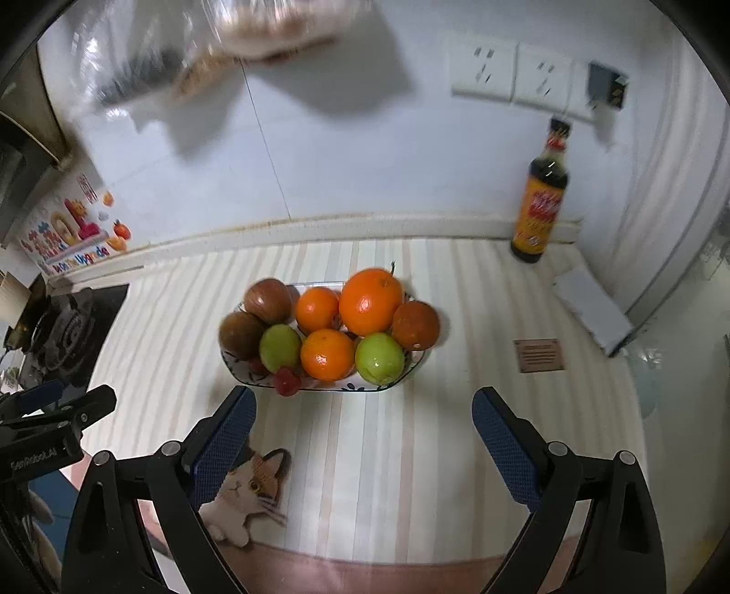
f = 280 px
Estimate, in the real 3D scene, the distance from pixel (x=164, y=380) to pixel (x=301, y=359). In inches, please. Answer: 10.2
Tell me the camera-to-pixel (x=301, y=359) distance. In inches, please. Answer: 12.1
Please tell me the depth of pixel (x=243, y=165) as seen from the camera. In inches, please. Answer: 14.7
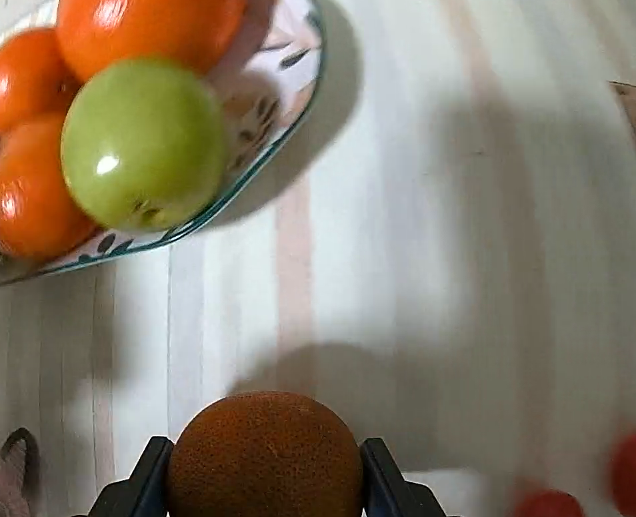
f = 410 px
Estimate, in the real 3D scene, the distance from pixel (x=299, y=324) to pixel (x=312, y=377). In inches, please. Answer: 0.7
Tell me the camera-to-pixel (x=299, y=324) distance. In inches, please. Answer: 5.4
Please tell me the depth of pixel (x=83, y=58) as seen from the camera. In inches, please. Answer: 4.9
